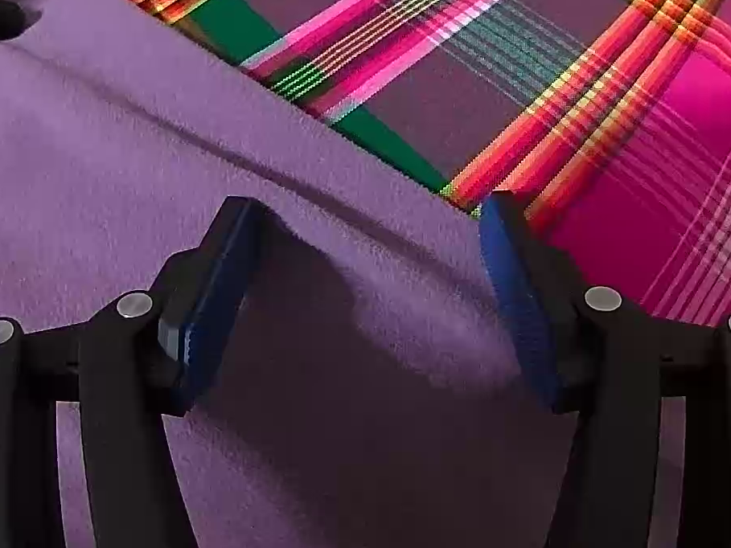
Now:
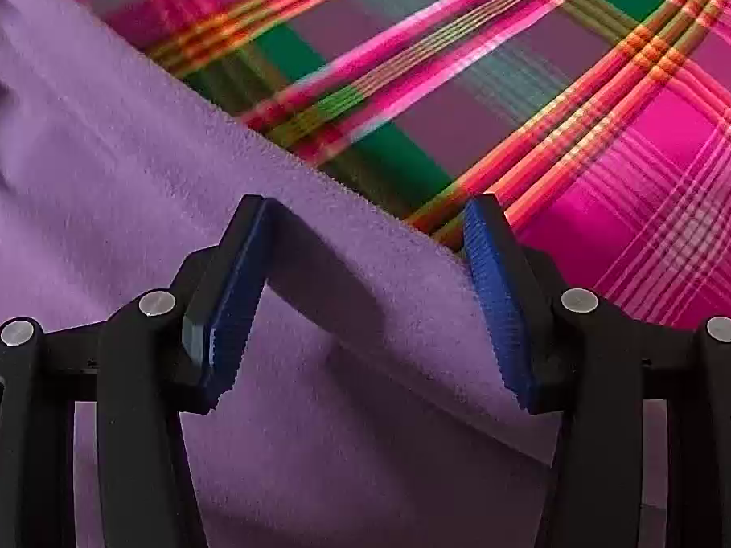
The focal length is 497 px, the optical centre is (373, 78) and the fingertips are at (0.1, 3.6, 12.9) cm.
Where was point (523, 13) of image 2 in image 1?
out of view
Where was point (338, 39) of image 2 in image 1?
[299, 6]
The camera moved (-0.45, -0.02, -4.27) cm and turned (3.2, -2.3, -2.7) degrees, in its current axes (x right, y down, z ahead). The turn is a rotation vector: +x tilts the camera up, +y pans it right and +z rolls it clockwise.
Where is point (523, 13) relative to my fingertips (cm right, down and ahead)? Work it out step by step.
In image 1: out of view, so can't triangulate
Estimated depth ≈ 23.3 cm
Right of the camera ≈ 7.3 cm
Down from the camera ≈ -3.2 cm
Offset = (right, down, depth) - fingertips = (7.3, -3.2, 23.3) - (0.1, 3.6, 12.9) = (7.2, -6.8, 10.4) cm
If I closed now, would that point be between the fingertips? no
